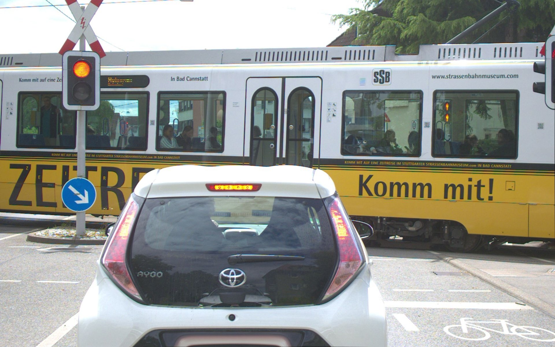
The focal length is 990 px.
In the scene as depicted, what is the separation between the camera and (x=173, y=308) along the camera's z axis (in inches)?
194

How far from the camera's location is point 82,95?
55.5 feet

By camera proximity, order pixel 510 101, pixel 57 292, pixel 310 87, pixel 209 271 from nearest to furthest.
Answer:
pixel 209 271 < pixel 57 292 < pixel 510 101 < pixel 310 87

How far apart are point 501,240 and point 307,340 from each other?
42.8 ft

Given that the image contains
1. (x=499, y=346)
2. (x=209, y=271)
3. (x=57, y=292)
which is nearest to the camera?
(x=209, y=271)

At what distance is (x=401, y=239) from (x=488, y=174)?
7.25 ft

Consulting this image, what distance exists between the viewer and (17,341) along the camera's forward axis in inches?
320

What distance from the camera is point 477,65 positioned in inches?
675

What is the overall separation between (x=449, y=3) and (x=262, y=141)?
29.3 ft

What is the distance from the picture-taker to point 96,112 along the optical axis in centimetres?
1702

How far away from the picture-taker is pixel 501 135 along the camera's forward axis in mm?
16959

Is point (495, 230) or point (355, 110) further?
point (355, 110)

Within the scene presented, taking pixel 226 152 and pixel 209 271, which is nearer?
pixel 209 271

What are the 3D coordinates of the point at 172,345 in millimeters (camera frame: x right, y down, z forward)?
(-515, 869, 4950)

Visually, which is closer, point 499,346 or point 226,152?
point 499,346

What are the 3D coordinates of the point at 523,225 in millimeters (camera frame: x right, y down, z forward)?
(4214, 928, 16814)

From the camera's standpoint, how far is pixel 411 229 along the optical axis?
58.7 ft

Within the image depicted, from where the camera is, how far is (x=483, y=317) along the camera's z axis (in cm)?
982

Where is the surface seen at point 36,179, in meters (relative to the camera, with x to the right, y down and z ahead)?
(-5.01, 0.20, 20.73)

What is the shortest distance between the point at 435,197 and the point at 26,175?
28.7 feet

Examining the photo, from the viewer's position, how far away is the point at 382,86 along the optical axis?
701 inches

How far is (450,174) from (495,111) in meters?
1.32

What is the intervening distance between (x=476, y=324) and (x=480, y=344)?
1183mm
